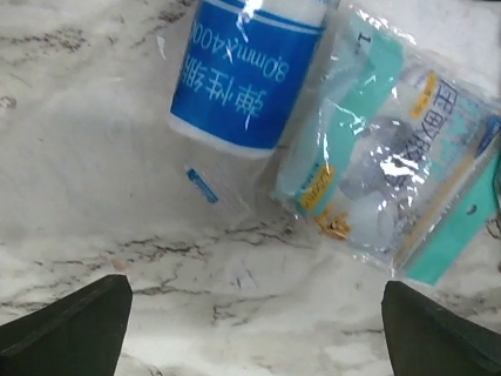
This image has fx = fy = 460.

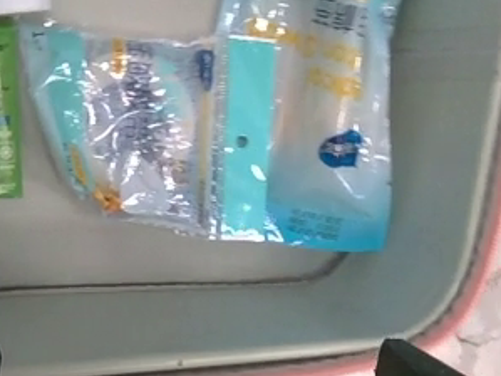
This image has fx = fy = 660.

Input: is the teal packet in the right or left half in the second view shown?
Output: left
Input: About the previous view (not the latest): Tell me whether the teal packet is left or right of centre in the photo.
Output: right
